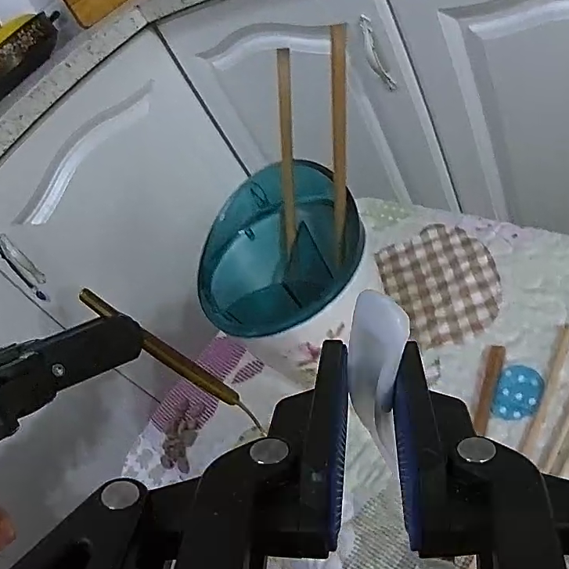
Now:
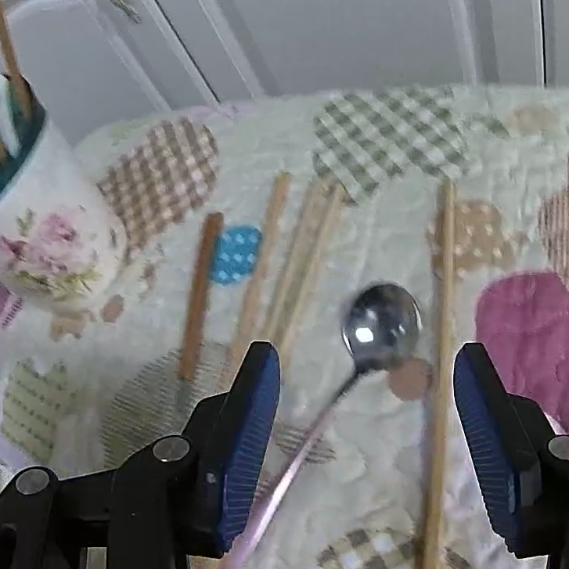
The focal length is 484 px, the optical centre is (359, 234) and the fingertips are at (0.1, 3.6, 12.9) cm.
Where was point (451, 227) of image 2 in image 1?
out of view
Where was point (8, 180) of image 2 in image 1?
[324, 291]
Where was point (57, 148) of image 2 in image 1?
[370, 263]
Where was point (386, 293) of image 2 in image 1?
out of view
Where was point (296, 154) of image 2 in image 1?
out of view
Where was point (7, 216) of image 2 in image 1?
[320, 327]
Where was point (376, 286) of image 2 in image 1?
out of view
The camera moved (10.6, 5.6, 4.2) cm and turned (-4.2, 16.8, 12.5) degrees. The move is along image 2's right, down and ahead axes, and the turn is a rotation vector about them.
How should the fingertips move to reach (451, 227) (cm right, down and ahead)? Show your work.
In image 1: out of view, so can't triangulate
Depth: about 25.0 cm
Right of the camera = (x - centre x) * depth / focal length = (451 - 359) * 25.0 / 484 = 4.8 cm
Down from the camera = (y - centre y) * depth / focal length = (227 - 234) * 25.0 / 484 = -0.4 cm
From the fingertips = (right, down, depth) - fingertips = (4.8, -0.4, 25.0) - (0.1, 3.6, 12.9) = (4.7, -4.0, 12.1) cm
Between the fingers? no
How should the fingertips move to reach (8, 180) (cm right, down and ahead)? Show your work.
In image 1: (324, 291)
Lens distortion: too large to triangulate
Depth: about 21.3 cm
Right of the camera: about -19.3 cm
Down from the camera: about -3.0 cm
From the fingertips = (right, down, depth) - fingertips = (-19.3, -3.0, 21.3) - (0.1, 3.6, 12.9) = (-19.4, -6.6, 8.4) cm
Between the fingers? no
